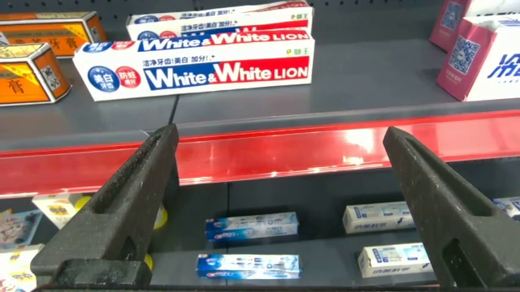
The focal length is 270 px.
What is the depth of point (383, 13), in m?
0.420
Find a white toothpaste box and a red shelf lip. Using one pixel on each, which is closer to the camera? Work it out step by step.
White toothpaste box: at (286, 15), depth ≈ 30.8 cm
Red shelf lip: at (282, 152), depth ≈ 22.1 cm
Compare the depths: 22.1 < 30.8
Closer to the camera: red shelf lip
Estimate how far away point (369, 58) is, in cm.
30.2
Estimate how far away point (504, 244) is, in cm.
6.9
